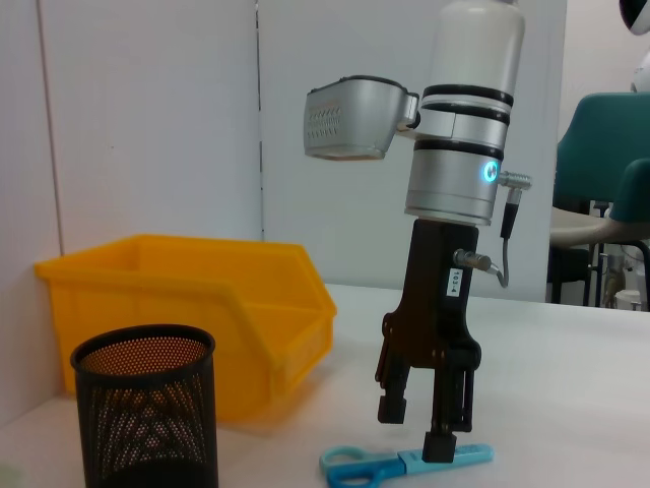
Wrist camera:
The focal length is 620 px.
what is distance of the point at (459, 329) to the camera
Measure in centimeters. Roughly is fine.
I'd say 38 cm.
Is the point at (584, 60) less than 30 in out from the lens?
no
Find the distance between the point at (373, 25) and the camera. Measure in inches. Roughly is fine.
I'd estimate 32 in.
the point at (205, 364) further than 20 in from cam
no
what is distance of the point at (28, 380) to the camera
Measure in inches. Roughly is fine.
Roughly 20 in.
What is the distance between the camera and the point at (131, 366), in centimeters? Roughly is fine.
Roughly 40 cm.
